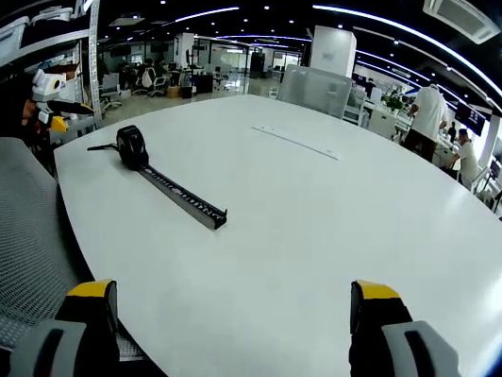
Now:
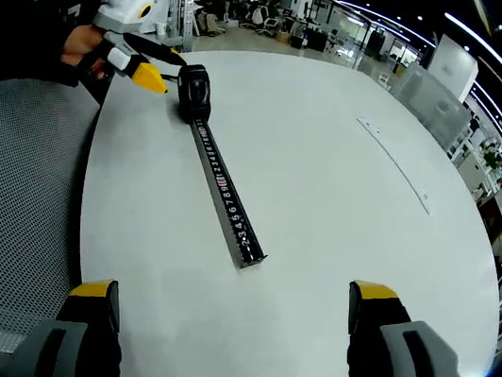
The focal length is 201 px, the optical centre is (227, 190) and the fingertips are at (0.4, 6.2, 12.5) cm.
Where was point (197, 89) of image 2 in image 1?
[136, 141]
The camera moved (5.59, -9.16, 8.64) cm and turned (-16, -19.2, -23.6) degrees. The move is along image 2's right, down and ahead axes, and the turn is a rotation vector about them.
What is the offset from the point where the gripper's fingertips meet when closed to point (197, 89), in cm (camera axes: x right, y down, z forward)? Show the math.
Same point in image 1: (136, 141)
Lens distortion: too large to triangulate
Depth ≈ 27.1 cm
Right of the camera ≈ -4.5 cm
Down from the camera ≈ -15.2 cm
From the fingertips = (right, down, depth) - fingertips = (-4.5, -15.2, 27.1) - (0.4, 6.2, 12.5) = (-4.9, -21.4, 14.6) cm
Between the fingers? no
